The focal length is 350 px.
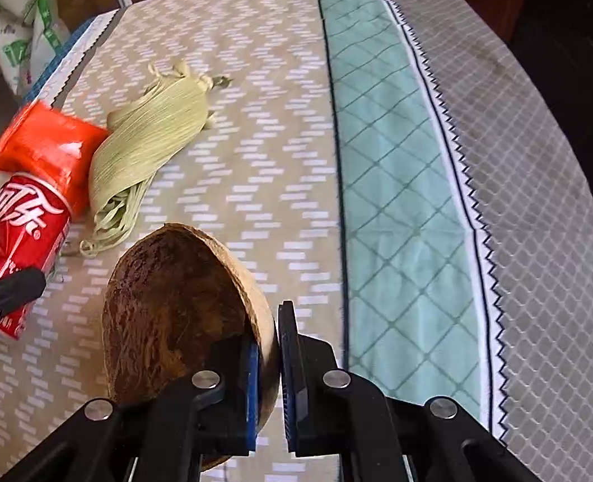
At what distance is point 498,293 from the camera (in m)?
0.175

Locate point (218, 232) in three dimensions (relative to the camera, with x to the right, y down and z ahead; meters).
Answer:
(-0.047, -0.005, 0.203)

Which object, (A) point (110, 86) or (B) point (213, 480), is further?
(A) point (110, 86)

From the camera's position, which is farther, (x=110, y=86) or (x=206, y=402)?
(x=110, y=86)

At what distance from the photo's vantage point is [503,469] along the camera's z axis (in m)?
0.049

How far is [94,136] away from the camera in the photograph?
0.217 meters

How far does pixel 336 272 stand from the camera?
188 millimetres

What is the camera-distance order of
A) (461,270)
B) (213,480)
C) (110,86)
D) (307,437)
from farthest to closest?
(110,86) → (461,270) → (213,480) → (307,437)

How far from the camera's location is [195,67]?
0.917ft

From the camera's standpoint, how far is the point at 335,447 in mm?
69

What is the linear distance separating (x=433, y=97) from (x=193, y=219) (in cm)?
20.8

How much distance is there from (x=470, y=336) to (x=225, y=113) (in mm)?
226

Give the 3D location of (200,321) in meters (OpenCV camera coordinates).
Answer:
(-0.043, 0.037, 0.152)

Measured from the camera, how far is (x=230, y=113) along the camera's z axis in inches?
9.76

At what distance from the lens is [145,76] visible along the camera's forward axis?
28.0cm

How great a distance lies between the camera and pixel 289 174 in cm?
21.9

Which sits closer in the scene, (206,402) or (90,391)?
(206,402)

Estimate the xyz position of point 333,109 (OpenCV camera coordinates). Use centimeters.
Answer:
(2.9, -9.9, 24.8)

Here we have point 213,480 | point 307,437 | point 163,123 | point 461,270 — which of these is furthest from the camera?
point 163,123

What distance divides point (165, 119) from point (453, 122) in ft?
0.691

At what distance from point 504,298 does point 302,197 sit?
138mm

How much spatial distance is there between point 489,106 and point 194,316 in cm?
27.2

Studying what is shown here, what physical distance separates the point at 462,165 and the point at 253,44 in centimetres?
21.8
